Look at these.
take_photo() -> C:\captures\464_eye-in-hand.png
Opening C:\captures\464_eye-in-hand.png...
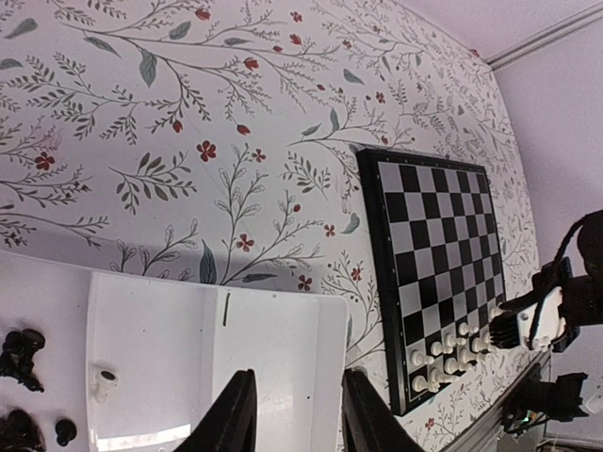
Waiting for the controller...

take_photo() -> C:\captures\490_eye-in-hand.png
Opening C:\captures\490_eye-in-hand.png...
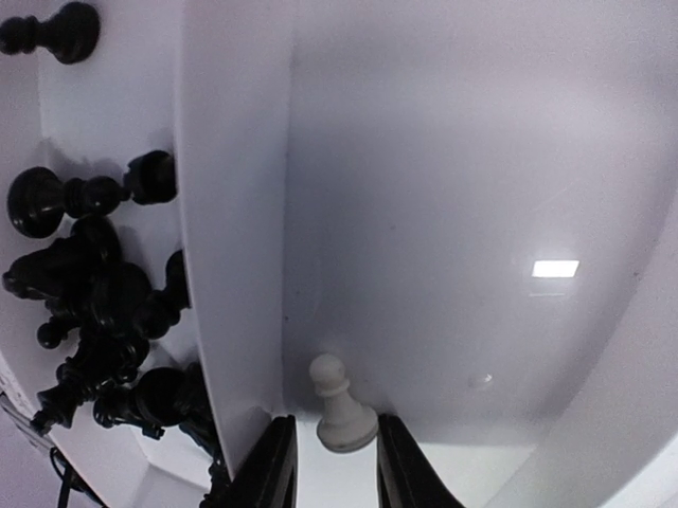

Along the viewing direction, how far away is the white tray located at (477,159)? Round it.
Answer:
0.06 meters
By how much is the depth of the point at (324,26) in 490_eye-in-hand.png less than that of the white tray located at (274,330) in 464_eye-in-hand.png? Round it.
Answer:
0.19 meters
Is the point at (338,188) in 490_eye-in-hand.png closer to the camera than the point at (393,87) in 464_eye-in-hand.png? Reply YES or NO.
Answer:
YES
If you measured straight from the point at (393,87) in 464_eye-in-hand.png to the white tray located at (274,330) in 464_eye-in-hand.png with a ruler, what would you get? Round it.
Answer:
0.33 meters
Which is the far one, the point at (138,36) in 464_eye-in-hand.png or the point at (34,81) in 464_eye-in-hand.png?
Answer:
the point at (138,36) in 464_eye-in-hand.png
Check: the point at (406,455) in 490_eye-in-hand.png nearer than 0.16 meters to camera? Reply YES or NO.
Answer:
YES
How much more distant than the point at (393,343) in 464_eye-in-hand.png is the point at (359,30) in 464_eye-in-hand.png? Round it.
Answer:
0.09 meters
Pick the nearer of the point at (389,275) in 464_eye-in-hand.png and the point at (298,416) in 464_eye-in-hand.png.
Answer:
the point at (298,416) in 464_eye-in-hand.png
